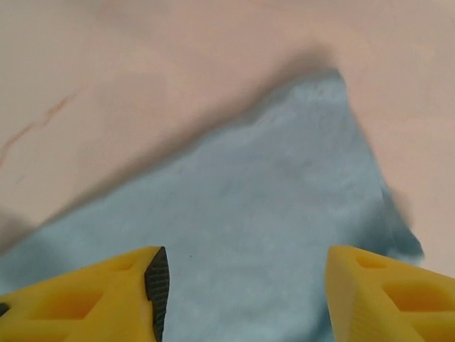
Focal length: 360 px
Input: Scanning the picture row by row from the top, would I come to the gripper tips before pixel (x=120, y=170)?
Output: no
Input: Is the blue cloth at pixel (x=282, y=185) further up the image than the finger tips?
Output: yes
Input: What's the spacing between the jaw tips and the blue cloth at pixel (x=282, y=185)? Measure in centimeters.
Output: 10.1
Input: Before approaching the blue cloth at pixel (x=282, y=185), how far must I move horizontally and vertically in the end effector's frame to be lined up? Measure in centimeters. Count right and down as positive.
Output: 2.1, 3.8
